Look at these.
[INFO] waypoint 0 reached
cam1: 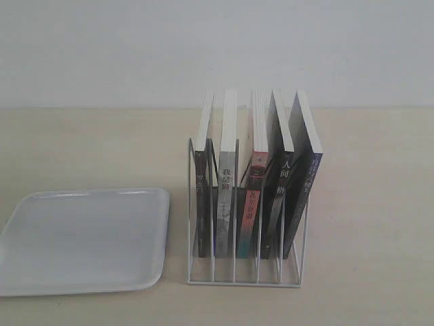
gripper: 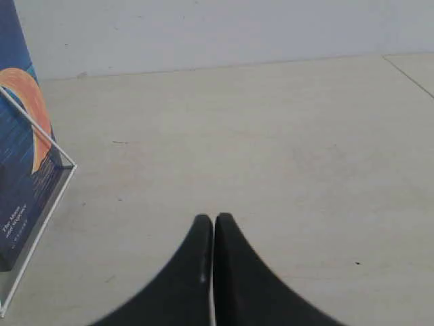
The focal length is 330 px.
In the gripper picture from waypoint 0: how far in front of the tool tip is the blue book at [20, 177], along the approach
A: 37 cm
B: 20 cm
B: 20 cm
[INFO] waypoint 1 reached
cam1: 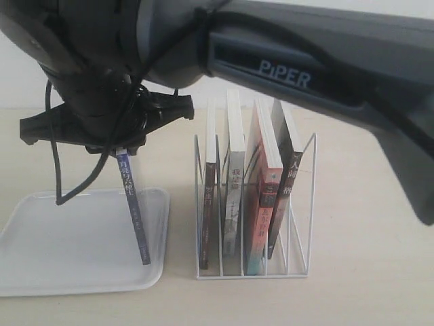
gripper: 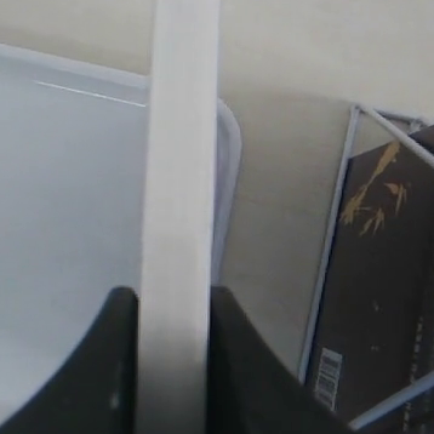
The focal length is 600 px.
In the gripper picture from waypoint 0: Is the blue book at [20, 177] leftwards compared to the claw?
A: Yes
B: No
A: Yes
